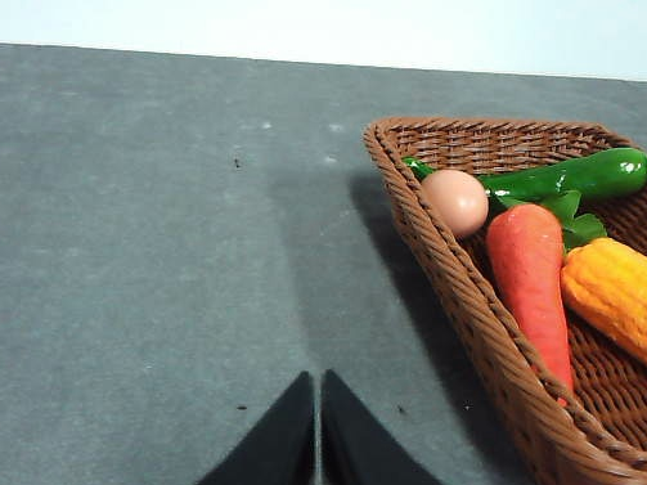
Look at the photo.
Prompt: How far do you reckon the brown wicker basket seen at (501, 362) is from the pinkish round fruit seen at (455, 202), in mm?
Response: Estimated: 150 mm.

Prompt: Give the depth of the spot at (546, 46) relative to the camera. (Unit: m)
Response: 0.74 m.

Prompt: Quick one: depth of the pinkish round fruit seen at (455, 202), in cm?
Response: It's roughly 36 cm from the lens.

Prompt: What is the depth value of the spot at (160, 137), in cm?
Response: 49 cm from the camera.

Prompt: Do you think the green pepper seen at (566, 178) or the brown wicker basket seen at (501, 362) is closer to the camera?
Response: The nearer one is the brown wicker basket.

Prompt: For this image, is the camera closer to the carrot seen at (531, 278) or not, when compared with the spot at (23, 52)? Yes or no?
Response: Yes

